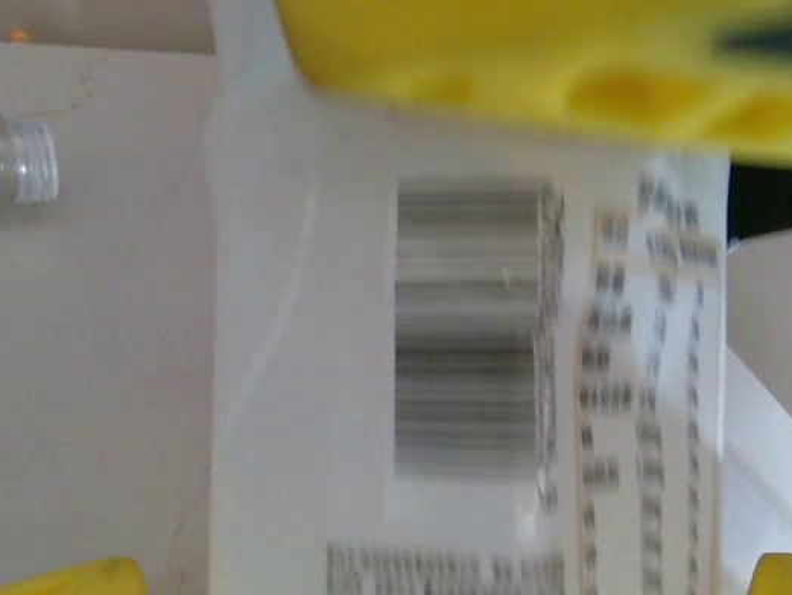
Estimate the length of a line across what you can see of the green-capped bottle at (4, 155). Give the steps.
Real size ≈ 3.9 cm
Edge pixels: (4, 117), (4, 203)
Size in pixels = 203 − 117 = 86 px
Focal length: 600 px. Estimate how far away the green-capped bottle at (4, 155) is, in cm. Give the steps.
Distance from the camera = focal length × real size / size in pixels = 600 × 3.9 / 86 = 27.2 cm
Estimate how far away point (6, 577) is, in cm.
22.2
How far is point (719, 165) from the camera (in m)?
0.072
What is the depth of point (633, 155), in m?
0.067
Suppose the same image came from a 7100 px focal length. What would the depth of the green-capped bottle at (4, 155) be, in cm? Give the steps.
Distance from the camera = focal length × real size / size in pixels = 7100 × 3.9 / 86 = 322.0 cm
